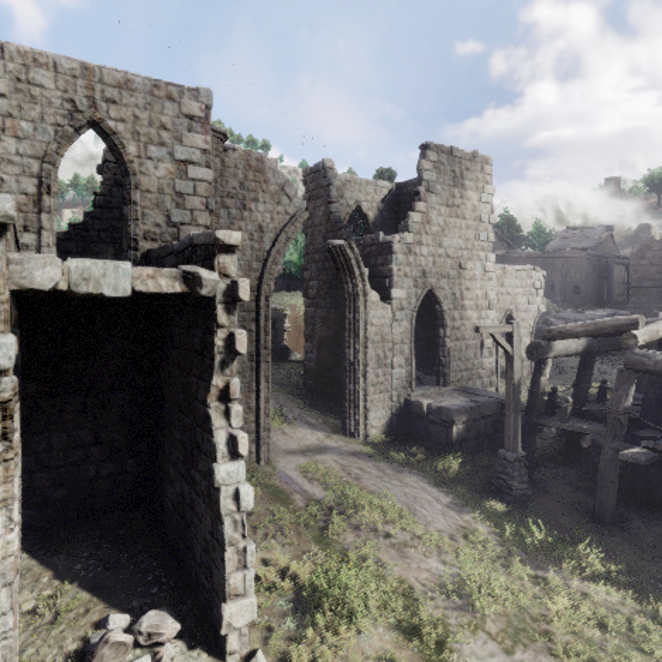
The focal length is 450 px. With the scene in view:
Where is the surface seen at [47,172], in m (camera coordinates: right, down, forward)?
(-6.49, -3.62, 9.63)

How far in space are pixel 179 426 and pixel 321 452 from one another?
6554mm

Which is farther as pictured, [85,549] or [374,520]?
[374,520]

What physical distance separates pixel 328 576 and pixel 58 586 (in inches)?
196

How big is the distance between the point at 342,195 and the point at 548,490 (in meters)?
15.0

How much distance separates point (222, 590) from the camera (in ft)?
23.9

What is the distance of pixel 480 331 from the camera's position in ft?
39.9

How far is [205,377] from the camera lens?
25.3 feet

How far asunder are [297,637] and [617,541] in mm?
8123

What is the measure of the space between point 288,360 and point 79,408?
55.7 feet

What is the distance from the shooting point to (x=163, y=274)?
21.5 ft

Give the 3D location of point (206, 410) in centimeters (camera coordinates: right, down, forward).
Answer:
(-213, 132, 770)

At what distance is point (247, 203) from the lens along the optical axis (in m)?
13.0

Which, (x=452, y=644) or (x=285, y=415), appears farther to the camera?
(x=285, y=415)

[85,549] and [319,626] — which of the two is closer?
[319,626]

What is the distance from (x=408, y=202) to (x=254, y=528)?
1783 centimetres

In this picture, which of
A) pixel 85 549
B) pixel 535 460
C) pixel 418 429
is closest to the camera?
pixel 85 549

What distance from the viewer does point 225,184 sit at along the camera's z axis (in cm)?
1256

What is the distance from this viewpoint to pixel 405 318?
673 inches

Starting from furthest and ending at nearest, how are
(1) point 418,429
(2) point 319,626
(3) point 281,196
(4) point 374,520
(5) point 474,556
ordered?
(1) point 418,429, (3) point 281,196, (4) point 374,520, (5) point 474,556, (2) point 319,626

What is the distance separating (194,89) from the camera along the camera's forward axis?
11.4 m

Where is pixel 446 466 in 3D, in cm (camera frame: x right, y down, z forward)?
(345, 403, 1436)

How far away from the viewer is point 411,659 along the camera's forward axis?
771 centimetres
